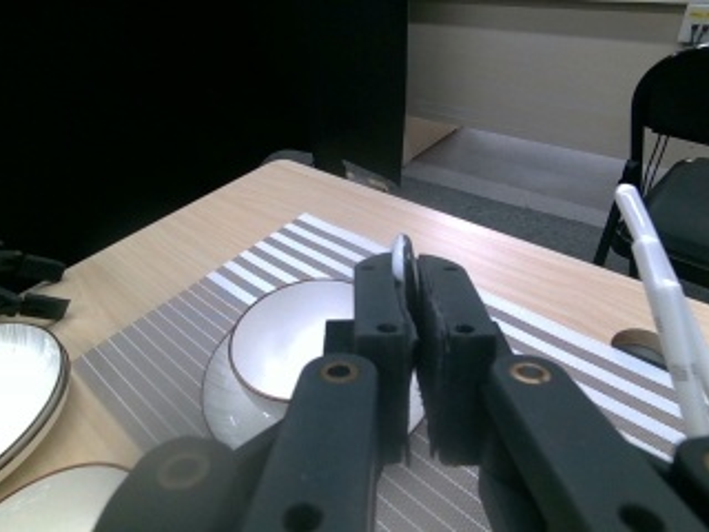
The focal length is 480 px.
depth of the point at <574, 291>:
44.5 cm
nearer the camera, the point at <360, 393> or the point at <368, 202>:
the point at <360, 393>
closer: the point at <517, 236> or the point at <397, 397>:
the point at <397, 397>
